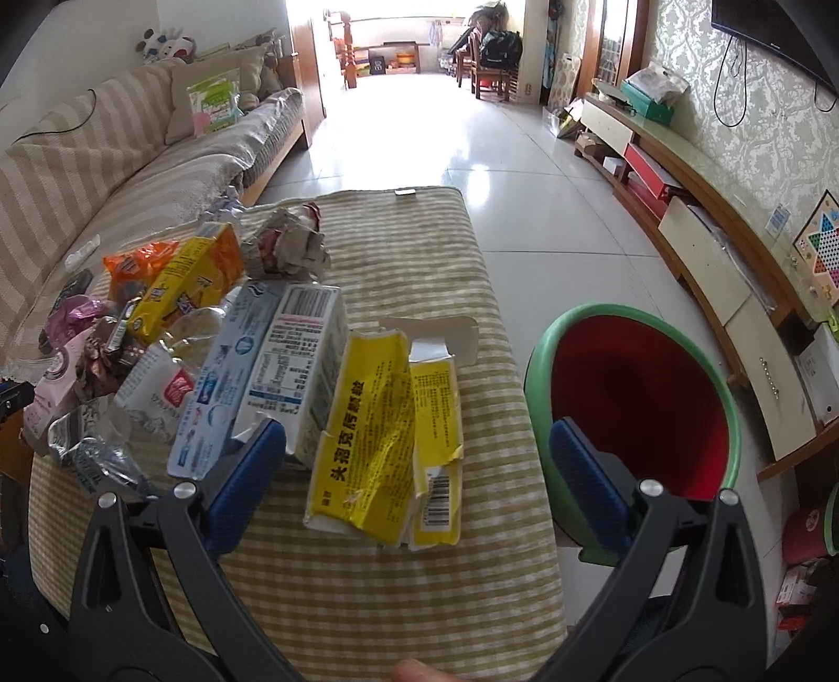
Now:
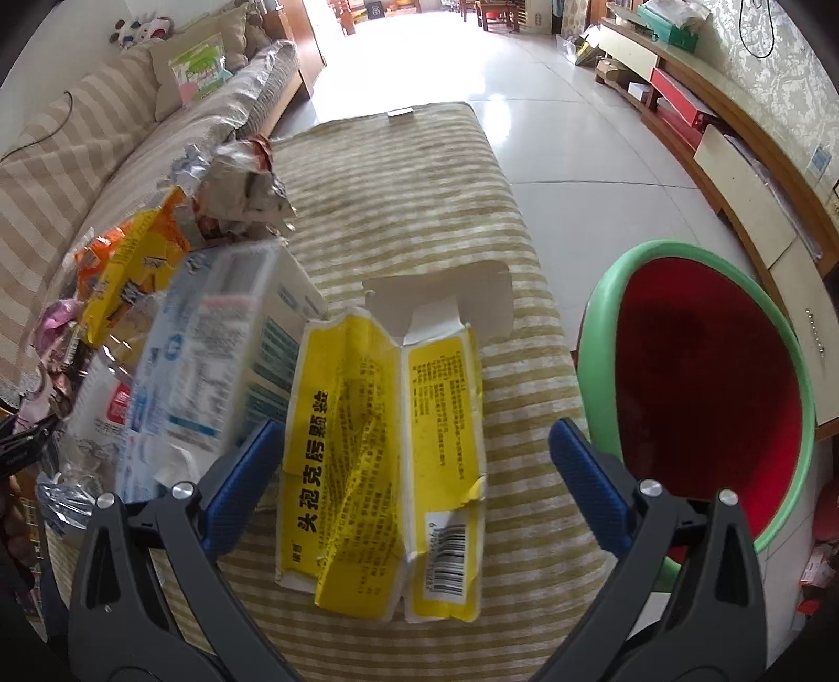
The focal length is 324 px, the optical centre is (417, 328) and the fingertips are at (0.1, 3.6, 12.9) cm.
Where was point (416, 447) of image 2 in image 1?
[418, 425]
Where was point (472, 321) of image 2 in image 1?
[455, 353]
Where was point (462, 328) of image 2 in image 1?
[450, 356]
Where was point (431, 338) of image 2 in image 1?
[428, 360]
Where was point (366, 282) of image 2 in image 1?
[381, 321]
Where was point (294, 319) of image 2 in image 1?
[338, 337]
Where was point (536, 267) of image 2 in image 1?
[498, 320]
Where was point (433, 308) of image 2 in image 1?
[427, 341]
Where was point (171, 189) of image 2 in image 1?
[221, 224]
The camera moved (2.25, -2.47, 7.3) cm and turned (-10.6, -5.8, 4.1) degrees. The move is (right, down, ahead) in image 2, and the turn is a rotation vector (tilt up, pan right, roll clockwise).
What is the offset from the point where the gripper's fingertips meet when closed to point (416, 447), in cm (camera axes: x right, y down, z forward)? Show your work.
In image 1: (418, 425)
Lens distortion: small
With the camera's turn undone = (418, 425) rotated by (10.6, 5.8, -4.1) degrees = (455, 361)
Disparity in y = 361 − 447 = -86 px
Pixels from centre = 361 − 328 = 33 px
Depth = (focal length × move down − pixels from centre × move ahead) / disparity = (324 × (-2.47) − 33 × 7.3) / (-86) = (-800.28 − 240.9) / (-86) = -1041.18 / (-86) = 12.1 cm
Right of the camera ≈ 0.0 cm
Down from the camera ≈ 4.7 cm
Offset = (right, down, depth) − fingertips = (0.0, 4.7, 12.1) − (0.1, 3.6, 12.9) = (-0.1, 1.1, -0.8) cm
Is that point where the fingertips would close? yes
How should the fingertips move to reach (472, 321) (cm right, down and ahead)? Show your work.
In image 1: (455, 353)
Lens distortion: small
With the camera's turn undone = (455, 353) rotated by (10.6, 5.8, -4.1) degrees = (489, 289)
Disparity in y = 289 − 321 = -32 px
Pixels from centre = 289 − 328 = -39 px
Depth = (focal length × move down − pixels from centre × move ahead) / disparity = (324 × (-2.47) − (-39) × 7.3) / (-32) = (-800.28 − (-284.7)) / (-32) = -515.58 / (-32) = 16.1 cm
Right of the camera = (x − centre x) × depth / focal length = (472 − 417) × 16.1 / 324 = 2.7 cm
Down from the camera = (y − centre y) × depth / focal length = (321 − 328) × 16.1 / 324 = -0.3 cm
Offset = (right, down, depth) − fingertips = (2.7, -0.3, 16.1) − (0.1, 3.6, 12.9) = (2.6, -3.9, 3.2) cm
Is that point where the fingertips would close? no
